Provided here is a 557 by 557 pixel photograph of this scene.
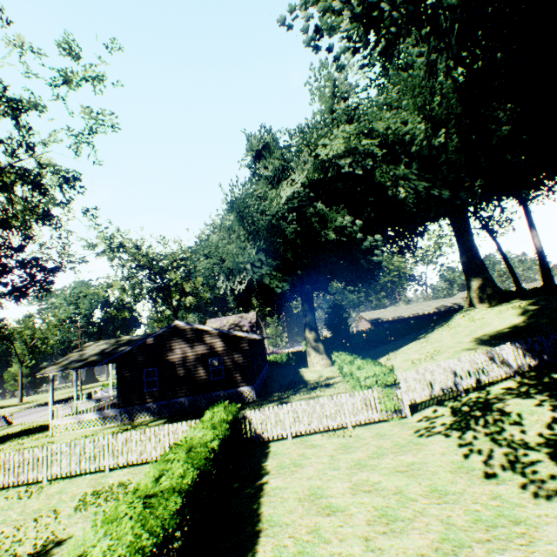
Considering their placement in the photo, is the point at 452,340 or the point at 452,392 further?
the point at 452,340

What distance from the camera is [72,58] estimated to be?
13.4 meters

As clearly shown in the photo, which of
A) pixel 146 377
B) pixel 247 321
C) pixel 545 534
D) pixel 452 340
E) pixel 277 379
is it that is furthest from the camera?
pixel 247 321

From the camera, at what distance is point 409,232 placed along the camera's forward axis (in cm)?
2978

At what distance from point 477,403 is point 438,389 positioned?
1366mm

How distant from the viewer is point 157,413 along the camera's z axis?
21.9m

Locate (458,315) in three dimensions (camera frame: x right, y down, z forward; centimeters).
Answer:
(1764, 363, 2733)

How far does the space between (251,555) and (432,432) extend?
7322 millimetres

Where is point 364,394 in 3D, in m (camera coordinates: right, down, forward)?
(3.99, 5.41, 12.96)

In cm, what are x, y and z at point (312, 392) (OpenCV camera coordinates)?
(249, 822, 2016)

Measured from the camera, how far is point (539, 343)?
1211 centimetres

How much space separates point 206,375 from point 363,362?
11666mm

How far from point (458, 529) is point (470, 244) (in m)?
27.9

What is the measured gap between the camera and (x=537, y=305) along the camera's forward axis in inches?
838

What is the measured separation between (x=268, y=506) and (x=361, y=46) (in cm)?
1245

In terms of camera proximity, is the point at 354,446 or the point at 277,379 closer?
the point at 354,446

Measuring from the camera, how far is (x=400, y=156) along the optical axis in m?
26.8

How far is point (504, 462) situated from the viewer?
286 inches

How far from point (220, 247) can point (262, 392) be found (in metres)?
13.7

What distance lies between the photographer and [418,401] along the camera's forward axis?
1291 centimetres

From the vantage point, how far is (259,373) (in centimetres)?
2648

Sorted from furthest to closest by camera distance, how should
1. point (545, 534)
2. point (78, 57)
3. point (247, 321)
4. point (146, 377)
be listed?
point (247, 321), point (146, 377), point (78, 57), point (545, 534)
